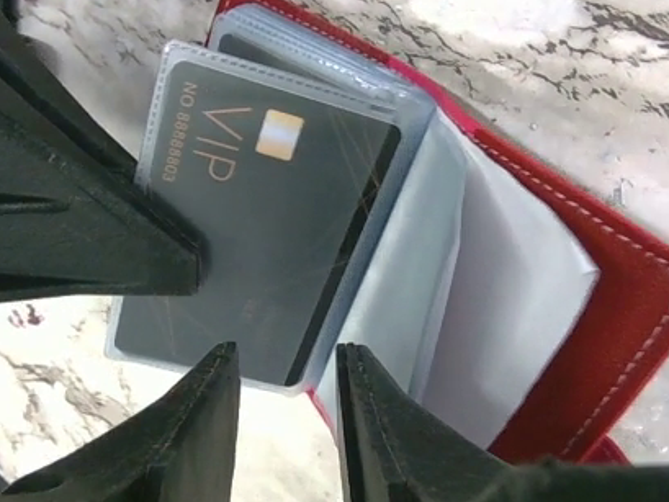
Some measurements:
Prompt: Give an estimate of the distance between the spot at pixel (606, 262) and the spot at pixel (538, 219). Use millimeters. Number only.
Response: 28

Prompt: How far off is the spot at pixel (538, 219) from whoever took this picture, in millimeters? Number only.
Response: 152

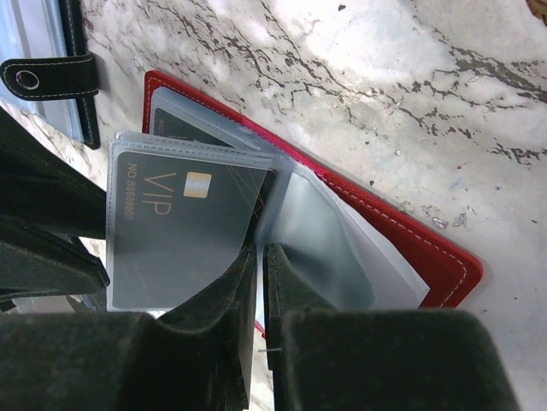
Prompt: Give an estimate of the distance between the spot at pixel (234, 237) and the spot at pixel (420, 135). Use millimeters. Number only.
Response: 86

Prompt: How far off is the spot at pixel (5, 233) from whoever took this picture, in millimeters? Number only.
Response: 103

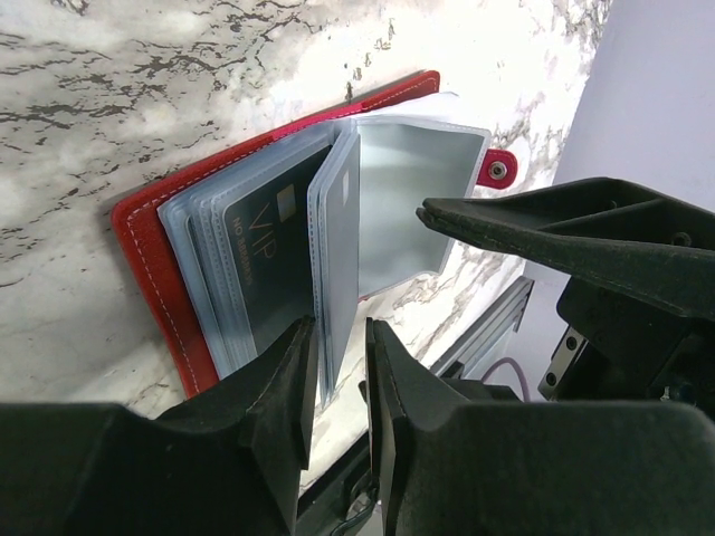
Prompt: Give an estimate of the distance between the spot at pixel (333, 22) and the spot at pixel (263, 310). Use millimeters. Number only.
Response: 102

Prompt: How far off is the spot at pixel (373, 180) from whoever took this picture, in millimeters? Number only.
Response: 190

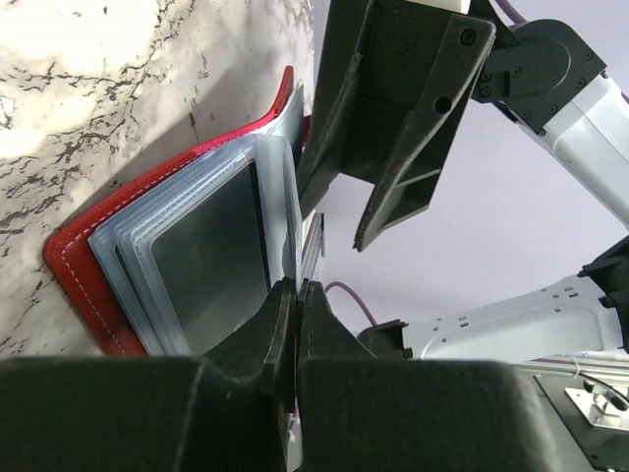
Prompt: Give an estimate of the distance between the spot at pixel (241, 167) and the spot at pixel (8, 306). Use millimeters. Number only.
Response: 83

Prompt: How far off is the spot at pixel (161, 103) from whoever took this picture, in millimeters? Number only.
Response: 150

